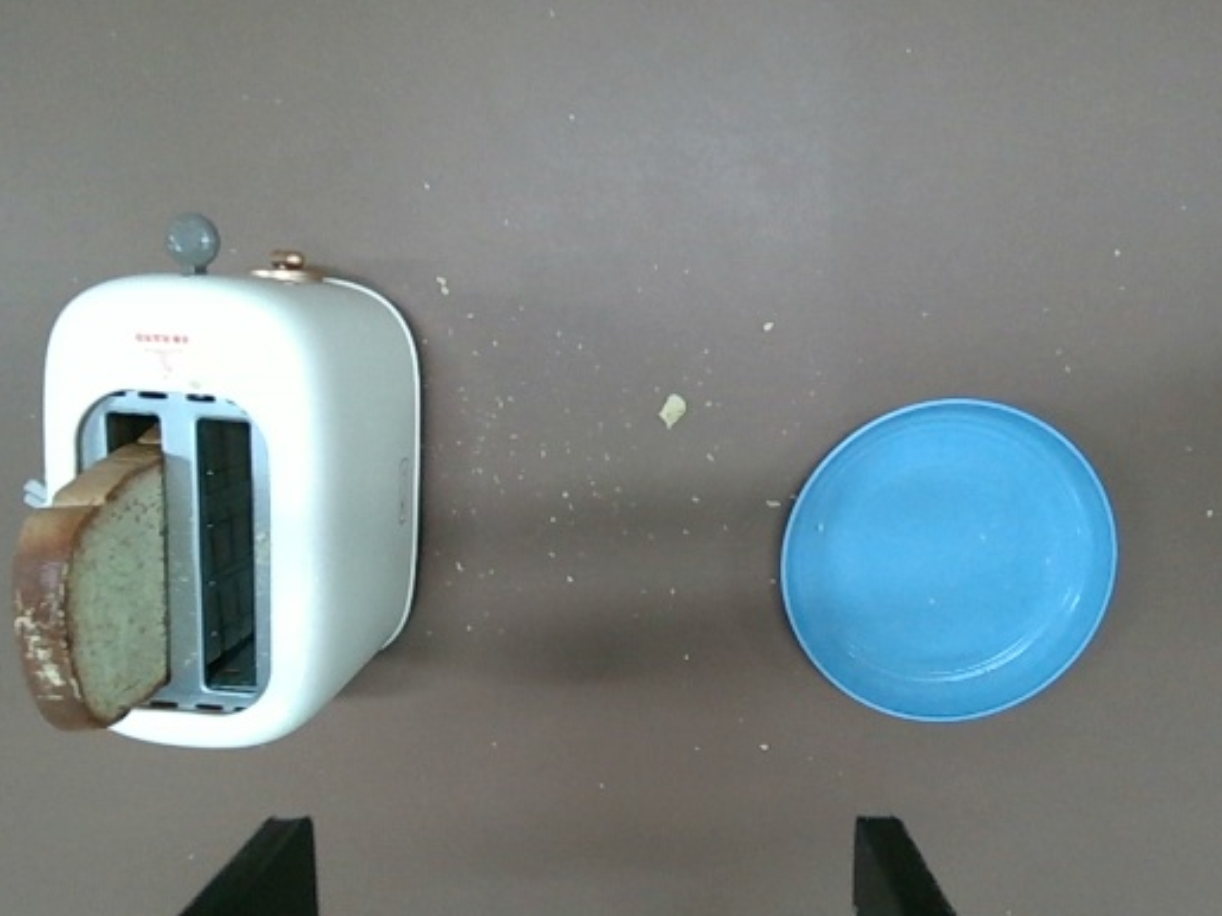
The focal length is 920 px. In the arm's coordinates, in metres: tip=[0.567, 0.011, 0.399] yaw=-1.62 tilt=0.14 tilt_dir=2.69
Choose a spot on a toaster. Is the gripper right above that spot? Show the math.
Toaster: pixel (276, 378)
Where the gripper would land: (664, 449)
Error right in the image ≈ -0.164 m
Error up in the image ≈ 0.061 m
Image right, in the arm's axes = (cos(yaw), sin(yaw)) = (cos(-1.62), sin(-1.62)) = (-0.049, -0.999)
Image up, in the arm's axes = (-sin(yaw), cos(yaw)) = (0.999, -0.049)
Move = error right × image right + error up × image up = -0.164 × (-0.049, -0.999) + 0.061 × (0.999, -0.049) = (0.069, 0.161) m
Goal = tip + move = (0.567, 0.011) + (0.069, 0.161) = (0.636, 0.172) m
Length of the move = √(0.069² + 0.161²) = 0.175 m
Lined up (within 0.02 m)? 0.175 ≥ 0.02, so no
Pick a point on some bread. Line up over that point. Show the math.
Bread: pixel (93, 603)
Where the gripper would land: (664, 449)
Error right in the image ≈ -0.222 m
Error up in the image ≈ -0.023 m
Image right, in the arm's axes = (cos(yaw), sin(yaw)) = (cos(-1.62), sin(-1.62)) = (-0.049, -0.999)
Image up, in the arm's axes = (-sin(yaw), cos(yaw)) = (0.999, -0.049)
Move = error right × image right + error up × image up = -0.222 × (-0.049, -0.999) + (-0.023) × (0.999, -0.049) = (-0.012, 0.223) m
Goal = tip + move = (0.567, 0.011) + (-0.012, 0.223) = (0.555, 0.234) m
Length of the move = √((-0.012)² + 0.223²) = 0.223 m
Already lined up (within 0.02 m)? 0.223 ≥ 0.02, so no
